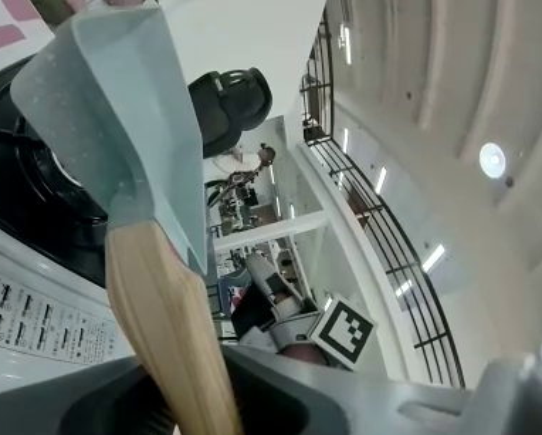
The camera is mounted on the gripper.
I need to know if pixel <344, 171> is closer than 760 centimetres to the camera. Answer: Yes.
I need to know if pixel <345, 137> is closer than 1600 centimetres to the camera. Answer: Yes.
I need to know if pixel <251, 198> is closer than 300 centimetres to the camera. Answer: No.
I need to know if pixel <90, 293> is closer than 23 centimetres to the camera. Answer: Yes.
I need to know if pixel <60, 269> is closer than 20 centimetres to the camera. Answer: Yes.
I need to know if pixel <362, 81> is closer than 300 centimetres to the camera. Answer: No.
